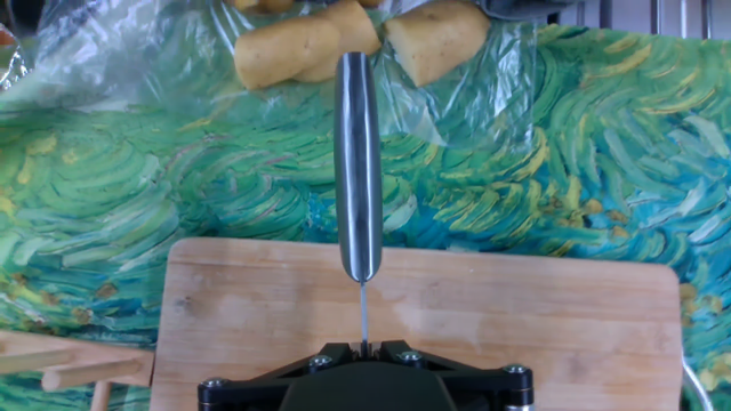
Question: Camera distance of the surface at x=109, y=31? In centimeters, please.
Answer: 37.7 cm

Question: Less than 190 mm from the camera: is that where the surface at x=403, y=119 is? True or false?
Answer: false

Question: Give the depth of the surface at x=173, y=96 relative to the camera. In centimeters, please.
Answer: 39.1 cm

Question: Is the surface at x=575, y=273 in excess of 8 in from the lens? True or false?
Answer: true

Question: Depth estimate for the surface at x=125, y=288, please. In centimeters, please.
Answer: 35.5 cm

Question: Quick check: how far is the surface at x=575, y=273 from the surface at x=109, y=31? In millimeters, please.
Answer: 347 mm

